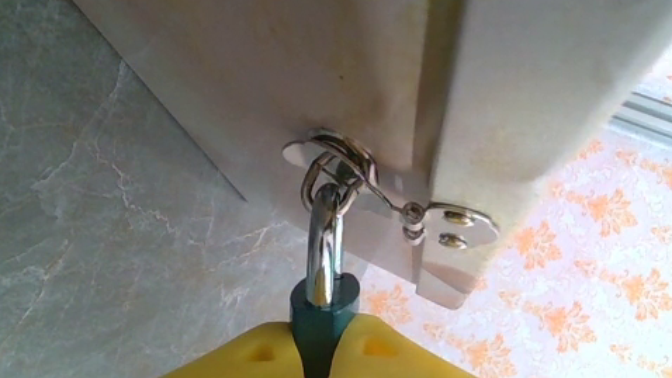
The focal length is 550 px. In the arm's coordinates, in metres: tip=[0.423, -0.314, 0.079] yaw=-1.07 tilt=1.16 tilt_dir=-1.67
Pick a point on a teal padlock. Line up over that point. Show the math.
Teal padlock: pixel (325, 302)
Going straight down, the gripper lands at: (36, 201)
Gap right in the picture ≈ 0.005 m
Gap up in the picture ≈ 0.010 m (measured in the arm's xy plane; from this camera angle, the point appears below the landing spot)
Picture right, in the arm's axes = (cos(yaw), sin(yaw)) = (cos(-1.07), sin(-1.07)) = (0.480, -0.877)
Picture up, in the arm's axes = (-sin(yaw), cos(yaw)) = (0.877, 0.480)
Move = gap right × picture right + gap up × picture up = 0.005 × (0.480, -0.877) + 0.010 × (0.877, 0.480) = (0.011, 0.000) m
New position = tip + move = (0.423, -0.314) + (0.011, 0.000) = (0.434, -0.314) m
Distance to move = √(0.011² + 0.000²) = 0.011 m
Lined up to begin with (within 0.02 m)? 0.011 < 0.02, so yes
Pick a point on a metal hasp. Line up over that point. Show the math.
Metal hasp: pixel (343, 163)
Going straight down, the gripper lands at: (36, 201)
Gap right in the picture ≈ 0.027 m
Gap up in the picture ≈ 0.015 m
Picture right, in the arm's axes = (cos(yaw), sin(yaw)) = (cos(-1.07), sin(-1.07)) = (0.480, -0.877)
Picture up, in the arm's axes = (-sin(yaw), cos(yaw)) = (0.877, 0.480)
Move = gap right × picture right + gap up × picture up = 0.027 × (0.480, -0.877) + 0.015 × (0.877, 0.480) = (0.026, -0.016) m
New position = tip + move = (0.423, -0.314) + (0.026, -0.016) = (0.449, -0.330) m
Distance to move = √(0.026² + (-0.016)²) = 0.031 m
Lined up to begin with (within 0.02 m)? 0.031 ≥ 0.02, so no
